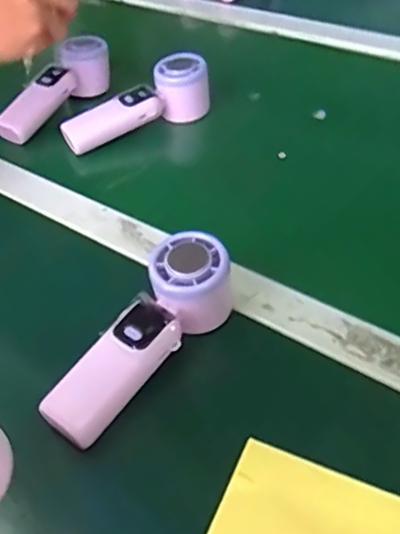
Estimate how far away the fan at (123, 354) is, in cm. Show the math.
Edges: (221, 242), (71, 443)
Real span ≈ 17.1 cm
Apparent span = √((221 - 71)² + (443 - 242)²) = 251 px
Focal length ≈ 600 px
Distance = focal length × real span / apparent span = 600 × 17.1 / 251 = 40.9 cm
